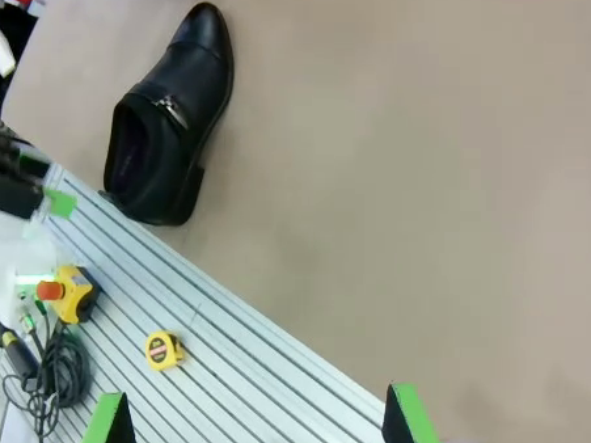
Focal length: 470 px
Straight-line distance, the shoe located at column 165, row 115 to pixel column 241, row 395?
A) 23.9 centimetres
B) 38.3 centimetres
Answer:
B)
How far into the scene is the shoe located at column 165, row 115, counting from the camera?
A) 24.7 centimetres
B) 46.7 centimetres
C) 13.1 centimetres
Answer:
B)
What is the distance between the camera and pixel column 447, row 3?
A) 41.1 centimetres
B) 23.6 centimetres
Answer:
A)
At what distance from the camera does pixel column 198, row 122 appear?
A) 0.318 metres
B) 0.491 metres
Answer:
B)
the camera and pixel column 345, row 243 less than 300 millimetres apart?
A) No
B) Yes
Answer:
A)
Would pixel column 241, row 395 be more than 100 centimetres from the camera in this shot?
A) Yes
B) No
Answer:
B)
